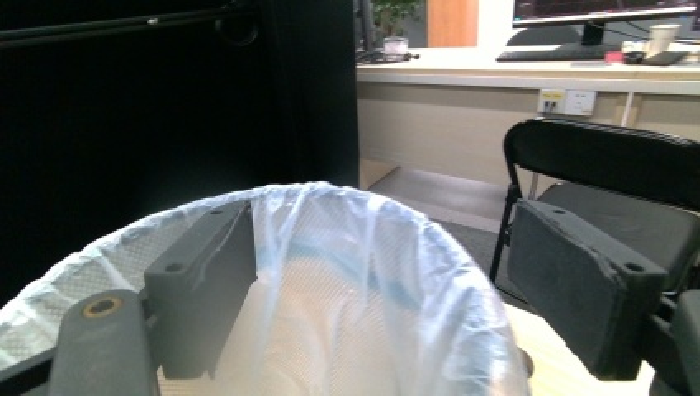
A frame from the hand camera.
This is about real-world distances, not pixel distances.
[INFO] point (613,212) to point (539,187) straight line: 0.34 meters
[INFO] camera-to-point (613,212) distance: 1.02 meters
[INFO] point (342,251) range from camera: 0.26 meters
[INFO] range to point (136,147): 1.31 meters
